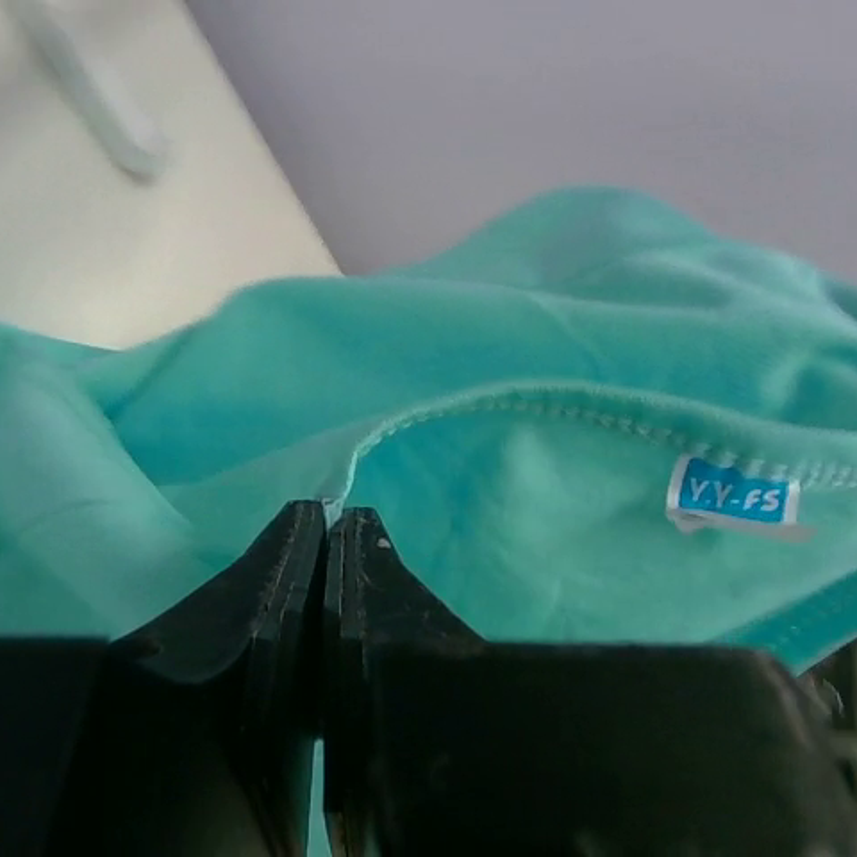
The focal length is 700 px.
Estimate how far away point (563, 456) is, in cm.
17.0
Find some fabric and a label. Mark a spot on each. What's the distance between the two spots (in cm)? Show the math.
Fabric: pixel (500, 432), depth ≈ 17.2 cm
Label: pixel (707, 495), depth ≈ 16.4 cm
Gap across the image ≈ 5.0 cm
Depth gap = 17.2 - 16.4 = 0.8 cm
Straight-line distance = √(gap across the image² + depth gap²) = √(5.0² + 0.8²) = 5.1 cm
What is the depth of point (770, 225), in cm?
63.4
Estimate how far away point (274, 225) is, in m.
0.579
